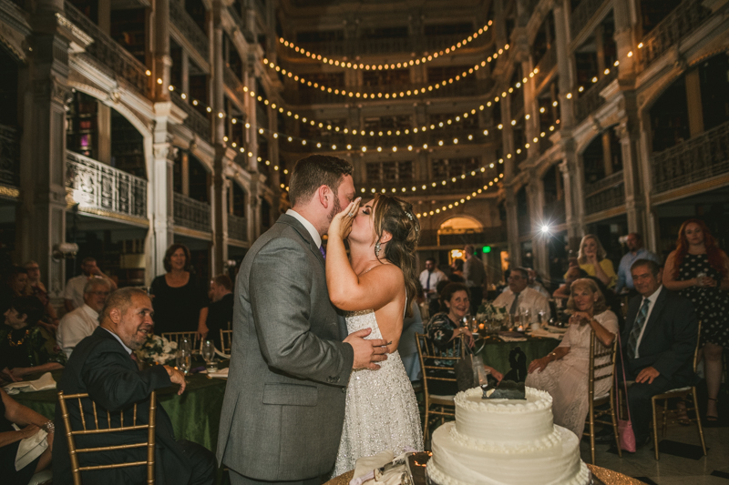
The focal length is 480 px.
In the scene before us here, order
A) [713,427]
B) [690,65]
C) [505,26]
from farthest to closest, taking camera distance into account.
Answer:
[505,26] → [690,65] → [713,427]

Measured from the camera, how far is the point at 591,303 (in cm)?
404

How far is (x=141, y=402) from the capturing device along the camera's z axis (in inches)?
95.0

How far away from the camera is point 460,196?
24531 mm

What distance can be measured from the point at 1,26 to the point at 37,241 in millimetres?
2996

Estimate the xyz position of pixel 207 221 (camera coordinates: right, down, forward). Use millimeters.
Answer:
(-4595, -613, 13969)

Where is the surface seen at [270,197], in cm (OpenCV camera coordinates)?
(-407, -197, 2062)

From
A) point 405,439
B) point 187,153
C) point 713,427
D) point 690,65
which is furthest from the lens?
point 187,153

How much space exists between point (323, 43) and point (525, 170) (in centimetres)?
1274

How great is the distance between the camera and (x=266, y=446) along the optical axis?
5.00ft

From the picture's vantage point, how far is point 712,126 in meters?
9.32

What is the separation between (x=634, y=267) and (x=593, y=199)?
10.1 m

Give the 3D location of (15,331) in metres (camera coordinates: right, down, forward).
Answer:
(-2.69, 0.69, 3.67)

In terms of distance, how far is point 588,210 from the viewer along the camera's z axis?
44.7 feet

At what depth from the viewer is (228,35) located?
52.7 ft

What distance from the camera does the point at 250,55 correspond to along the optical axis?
18.1 metres

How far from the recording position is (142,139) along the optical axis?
11211mm

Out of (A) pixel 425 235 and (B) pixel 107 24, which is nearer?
(B) pixel 107 24

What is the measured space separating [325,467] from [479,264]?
30.7 ft

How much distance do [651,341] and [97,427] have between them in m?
4.04

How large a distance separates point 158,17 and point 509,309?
10089mm

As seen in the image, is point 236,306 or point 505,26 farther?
point 505,26

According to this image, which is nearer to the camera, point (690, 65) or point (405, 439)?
point (405, 439)
